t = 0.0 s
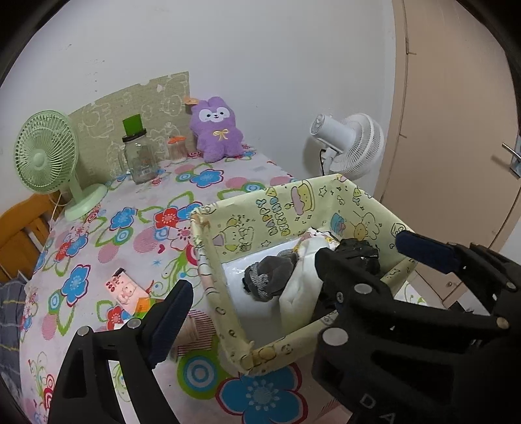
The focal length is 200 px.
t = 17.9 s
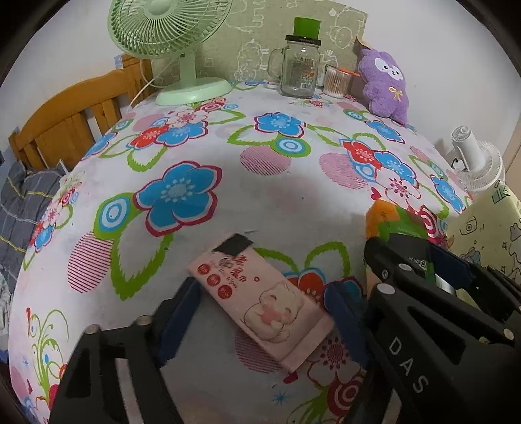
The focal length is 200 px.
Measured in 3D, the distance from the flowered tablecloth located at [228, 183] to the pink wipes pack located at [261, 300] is 0.111 meters.
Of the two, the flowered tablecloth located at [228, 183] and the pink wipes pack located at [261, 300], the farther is the flowered tablecloth.
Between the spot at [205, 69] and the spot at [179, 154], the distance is 0.386 meters.
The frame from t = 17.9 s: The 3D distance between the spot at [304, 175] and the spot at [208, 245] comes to 0.114 meters.
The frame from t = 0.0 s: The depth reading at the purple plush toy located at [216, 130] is 0.499 meters.
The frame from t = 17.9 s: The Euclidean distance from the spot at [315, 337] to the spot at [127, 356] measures 0.095 meters.
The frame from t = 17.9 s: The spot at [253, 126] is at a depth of 0.249 meters.
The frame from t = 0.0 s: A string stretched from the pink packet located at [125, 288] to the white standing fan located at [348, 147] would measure 0.766 meters.
